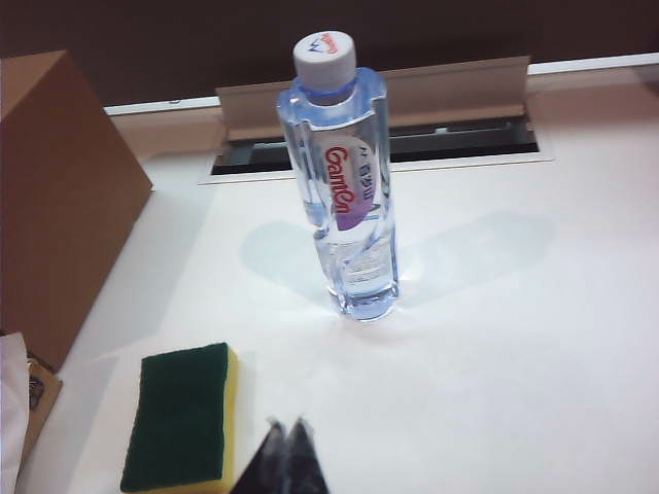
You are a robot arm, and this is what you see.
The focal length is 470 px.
Suppose a straight sweep across the picture passes the sponge at x=182, y=415 and then the bottle at x=345, y=175. Does it end on the right or left side?
Options: left | right
right

If a person described the sponge at x=182, y=415 as being to the left of the bottle at x=345, y=175 here, did they make an error?
Options: no | yes
no

